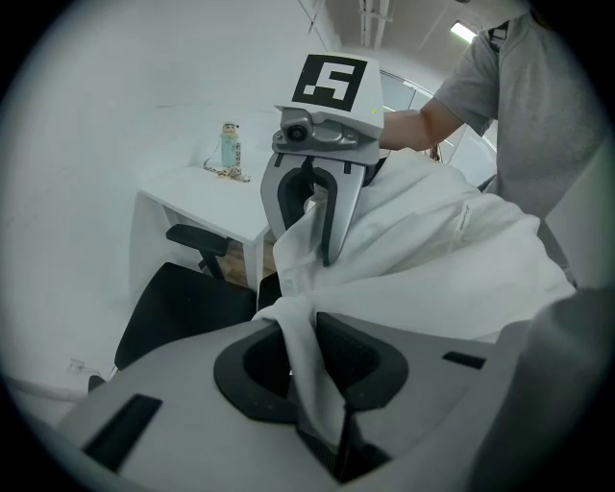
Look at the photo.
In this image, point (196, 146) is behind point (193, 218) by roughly 0.20 m.
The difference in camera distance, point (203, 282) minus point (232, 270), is -0.55 m.
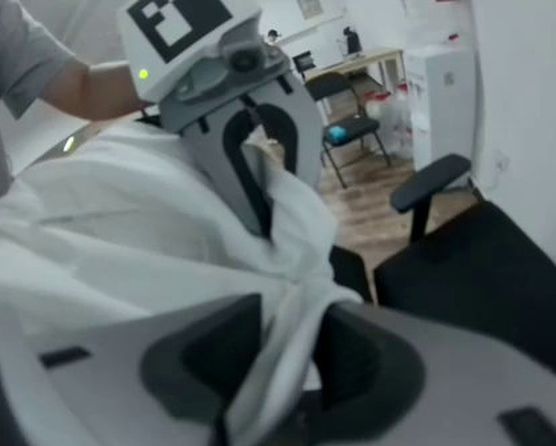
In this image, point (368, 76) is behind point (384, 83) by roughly 0.87 m.
